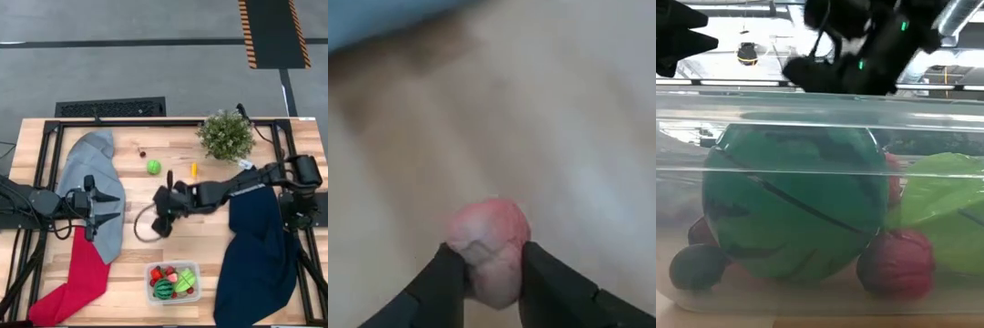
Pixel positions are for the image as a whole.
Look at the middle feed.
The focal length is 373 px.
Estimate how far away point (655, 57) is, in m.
0.171
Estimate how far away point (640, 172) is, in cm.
16.0
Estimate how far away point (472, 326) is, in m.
0.157
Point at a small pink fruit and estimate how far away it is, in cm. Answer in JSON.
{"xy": [489, 248], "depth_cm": 9.6}
